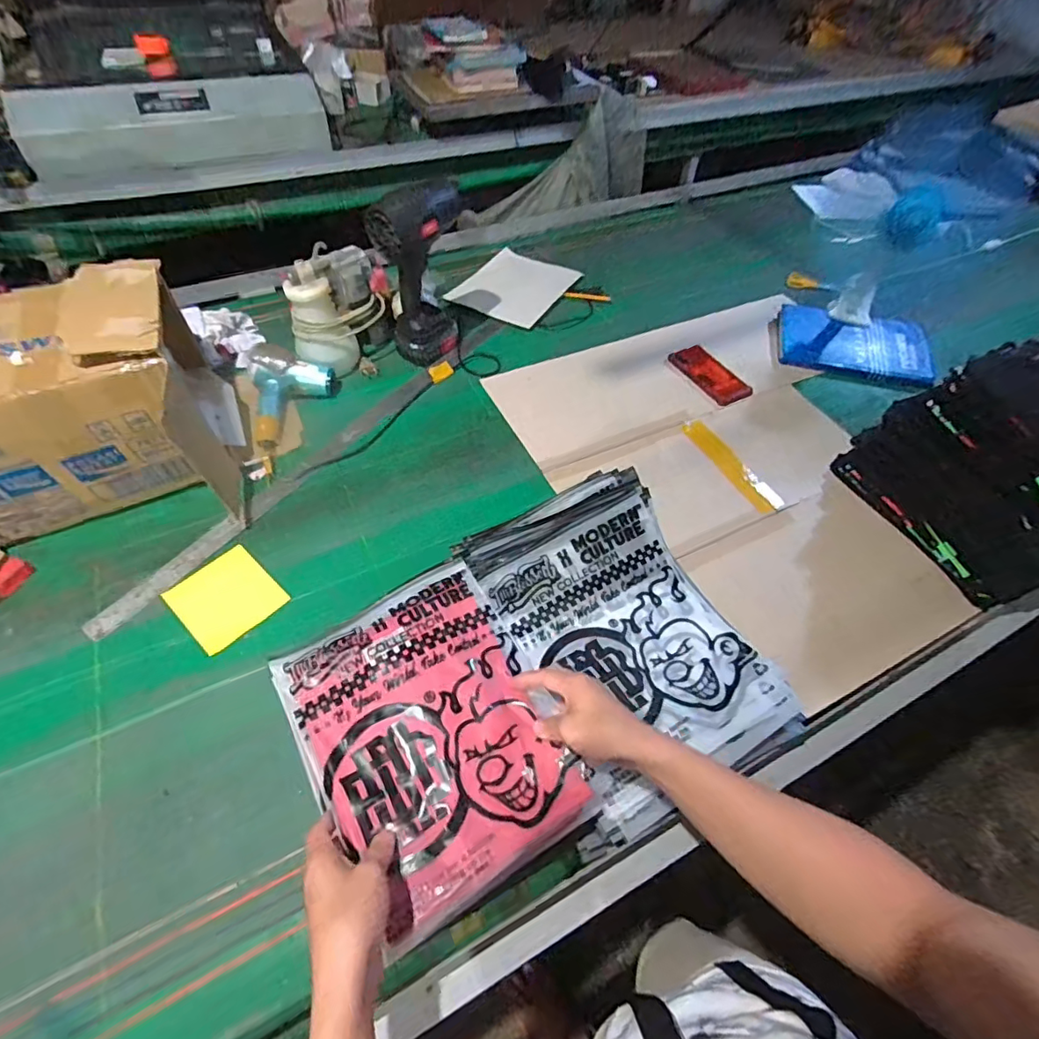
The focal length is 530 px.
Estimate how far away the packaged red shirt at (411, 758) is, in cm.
54.8
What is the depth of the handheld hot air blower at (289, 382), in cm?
89.1
